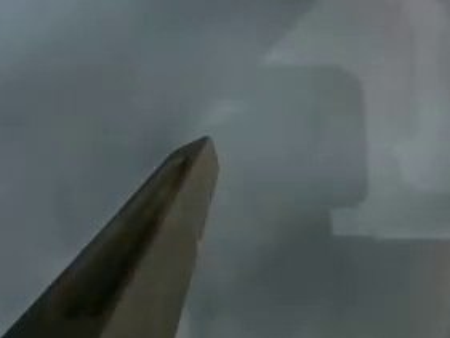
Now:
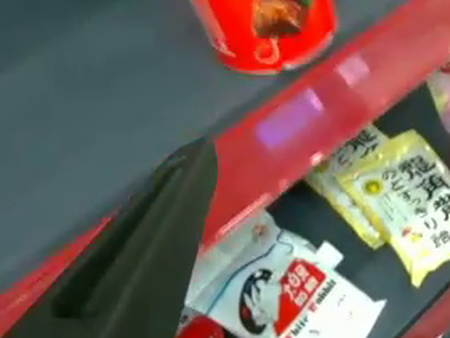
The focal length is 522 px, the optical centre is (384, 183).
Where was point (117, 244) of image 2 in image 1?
on the gripper
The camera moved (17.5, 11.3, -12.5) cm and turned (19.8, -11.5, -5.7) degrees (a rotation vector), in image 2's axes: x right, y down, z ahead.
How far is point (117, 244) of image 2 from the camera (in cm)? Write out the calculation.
Match in image 1: it moves with the camera, so can't triangulate
Estimated depth: about 9.2 cm
